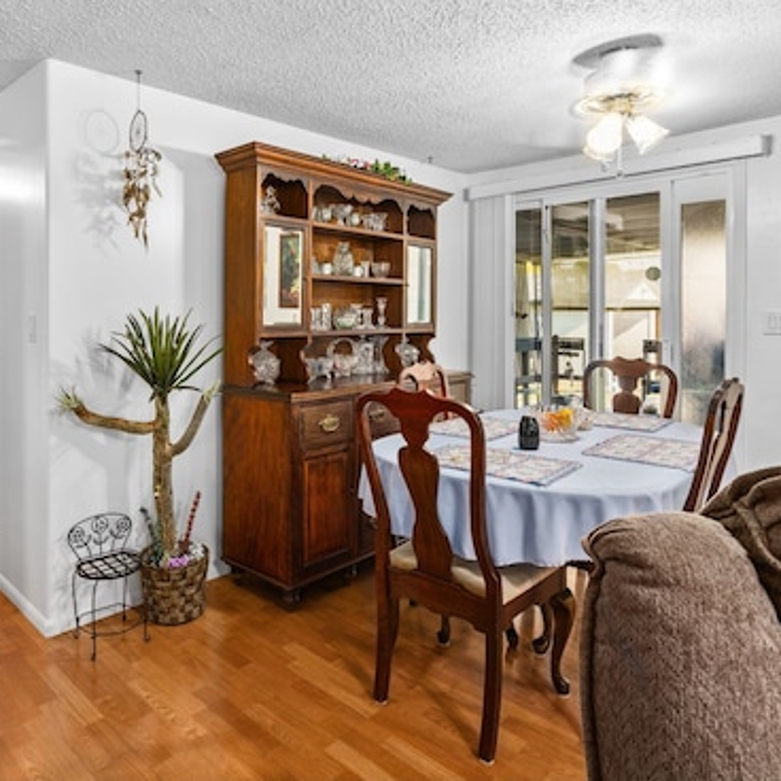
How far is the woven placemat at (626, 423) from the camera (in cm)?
293.1
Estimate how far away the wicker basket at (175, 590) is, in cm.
269.3
